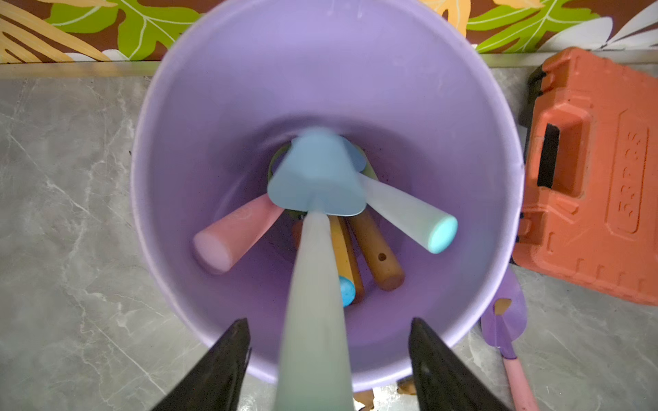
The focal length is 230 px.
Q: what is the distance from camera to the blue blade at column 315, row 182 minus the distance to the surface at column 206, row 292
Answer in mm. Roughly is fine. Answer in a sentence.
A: The blue blade at column 315, row 182 is more remote from the camera than the surface at column 206, row 292 by 44mm.
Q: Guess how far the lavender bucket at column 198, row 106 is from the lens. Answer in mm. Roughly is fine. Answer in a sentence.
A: The z-distance from the camera to the lavender bucket at column 198, row 106 is 135mm.
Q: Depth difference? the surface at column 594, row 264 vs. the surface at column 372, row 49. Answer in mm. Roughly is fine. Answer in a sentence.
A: The front-to-back separation from the surface at column 372, row 49 back to the surface at column 594, row 264 is 102mm.
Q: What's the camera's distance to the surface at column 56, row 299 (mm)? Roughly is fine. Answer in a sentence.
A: The distance from the camera to the surface at column 56, row 299 is 262mm.
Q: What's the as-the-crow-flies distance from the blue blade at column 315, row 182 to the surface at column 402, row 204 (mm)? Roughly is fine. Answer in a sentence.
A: Going straight from the blue blade at column 315, row 182 to the surface at column 402, row 204 covers 61mm.
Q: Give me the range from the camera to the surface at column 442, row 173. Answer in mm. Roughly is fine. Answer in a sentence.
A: The distance between the camera and the surface at column 442, row 173 comes out to 171mm.
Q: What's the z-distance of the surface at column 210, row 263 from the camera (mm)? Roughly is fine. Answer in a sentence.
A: Relative to the camera, the surface at column 210, row 263 sits at a depth of 123mm.
